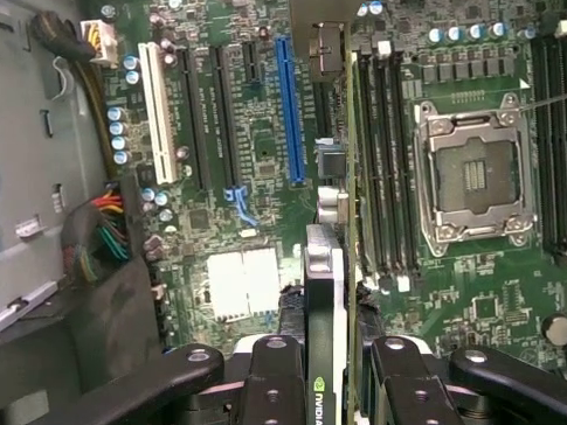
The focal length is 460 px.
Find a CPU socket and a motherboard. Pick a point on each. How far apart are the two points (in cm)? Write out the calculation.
CPU socket: at (474, 173), depth ≈ 30.7 cm
Motherboard: at (482, 203), depth ≈ 30.9 cm
Offset in the image plane ≈ 2.1 cm
Depth offset = 30.9 − 30.7 = 0.2 cm
Straight-line distance = √(offset in the image plane² + depth offset²) = √(2.1² + 0.2²) = 2.1 cm
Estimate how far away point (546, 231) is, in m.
0.31
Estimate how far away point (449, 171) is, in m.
0.31
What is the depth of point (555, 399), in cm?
8.5
